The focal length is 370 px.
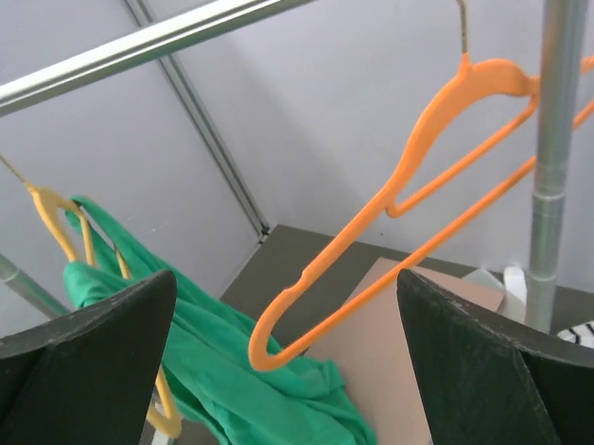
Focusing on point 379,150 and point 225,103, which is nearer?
point 379,150

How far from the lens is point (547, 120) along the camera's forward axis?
24.3 centimetres

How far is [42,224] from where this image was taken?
58.3 centimetres

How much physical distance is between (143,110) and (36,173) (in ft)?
0.689

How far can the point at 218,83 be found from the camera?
67.5 cm

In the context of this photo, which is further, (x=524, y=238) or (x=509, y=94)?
(x=524, y=238)

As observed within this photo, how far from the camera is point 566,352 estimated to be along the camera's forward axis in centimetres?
7.0

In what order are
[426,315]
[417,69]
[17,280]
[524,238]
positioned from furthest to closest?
[524,238]
[417,69]
[17,280]
[426,315]

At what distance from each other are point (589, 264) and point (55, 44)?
85.7 centimetres

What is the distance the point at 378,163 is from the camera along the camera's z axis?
61.6cm

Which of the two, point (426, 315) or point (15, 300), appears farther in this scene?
point (15, 300)

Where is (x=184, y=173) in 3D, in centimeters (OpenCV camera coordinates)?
(-23.3, -10.2, 76.9)

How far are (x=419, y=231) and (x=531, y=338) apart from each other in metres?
0.622

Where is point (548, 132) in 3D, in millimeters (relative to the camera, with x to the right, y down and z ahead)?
(169, -60, 248)

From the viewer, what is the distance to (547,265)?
0.330 metres

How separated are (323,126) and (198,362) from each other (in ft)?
1.415

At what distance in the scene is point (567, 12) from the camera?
195 millimetres

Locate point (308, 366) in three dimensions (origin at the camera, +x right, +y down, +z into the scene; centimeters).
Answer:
(1.7, 21.1, 54.0)

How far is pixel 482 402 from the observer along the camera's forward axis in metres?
0.083

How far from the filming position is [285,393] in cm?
42.5

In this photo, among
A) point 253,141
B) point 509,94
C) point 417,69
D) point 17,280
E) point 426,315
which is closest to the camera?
point 426,315

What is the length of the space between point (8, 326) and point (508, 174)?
0.777m

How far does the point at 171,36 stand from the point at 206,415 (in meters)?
0.341
